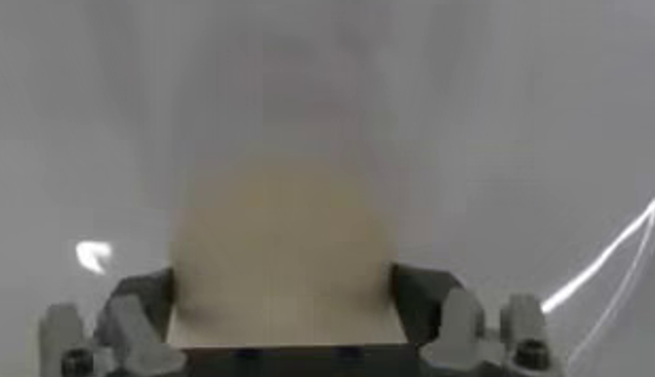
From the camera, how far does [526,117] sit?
260mm

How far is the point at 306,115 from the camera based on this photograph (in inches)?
9.78

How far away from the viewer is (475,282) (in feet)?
0.856

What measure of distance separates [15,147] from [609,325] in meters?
0.224

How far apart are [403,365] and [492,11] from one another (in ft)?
0.476

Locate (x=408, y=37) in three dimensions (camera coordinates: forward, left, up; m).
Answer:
(0.252, -0.029, 0.055)

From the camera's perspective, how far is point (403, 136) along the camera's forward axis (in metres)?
0.255

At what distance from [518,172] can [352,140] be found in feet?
0.203

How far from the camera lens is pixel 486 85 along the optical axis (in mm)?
257

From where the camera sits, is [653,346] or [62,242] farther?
[653,346]

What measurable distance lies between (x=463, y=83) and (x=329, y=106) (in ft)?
0.162

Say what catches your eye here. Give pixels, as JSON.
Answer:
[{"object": "bun", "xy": [282, 244]}]

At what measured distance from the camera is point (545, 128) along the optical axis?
0.855 ft

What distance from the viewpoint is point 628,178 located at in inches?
10.40

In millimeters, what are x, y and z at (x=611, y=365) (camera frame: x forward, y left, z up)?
(276, -106, -66)

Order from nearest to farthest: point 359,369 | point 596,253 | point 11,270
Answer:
1. point 359,369
2. point 11,270
3. point 596,253

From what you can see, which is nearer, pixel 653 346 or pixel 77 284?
pixel 77 284

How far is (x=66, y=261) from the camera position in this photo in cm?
23.6
